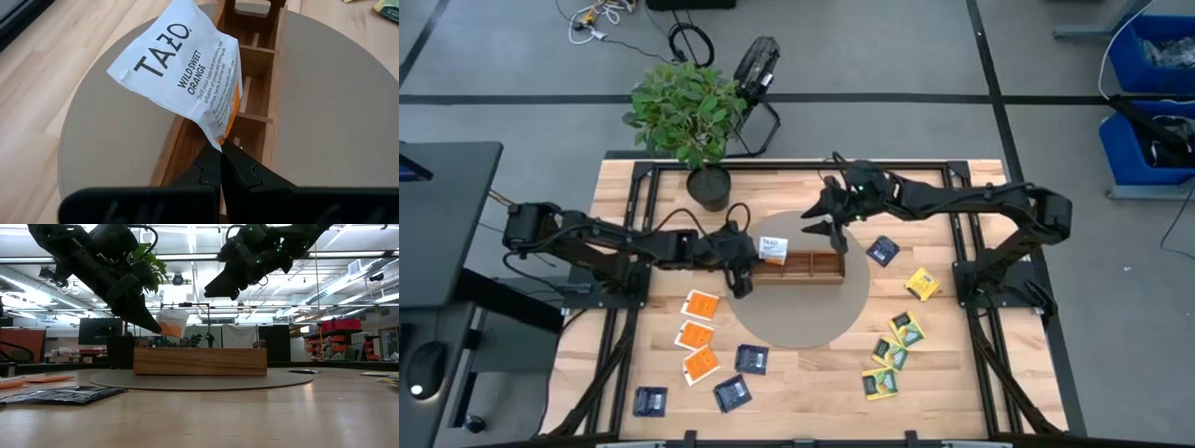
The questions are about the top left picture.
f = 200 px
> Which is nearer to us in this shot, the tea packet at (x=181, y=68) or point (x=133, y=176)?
tea packet at (x=181, y=68)
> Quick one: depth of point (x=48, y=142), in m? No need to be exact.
0.21
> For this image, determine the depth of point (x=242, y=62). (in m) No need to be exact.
0.21
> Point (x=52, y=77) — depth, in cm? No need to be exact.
25
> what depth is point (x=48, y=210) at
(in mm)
176
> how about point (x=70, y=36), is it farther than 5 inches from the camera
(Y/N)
Y
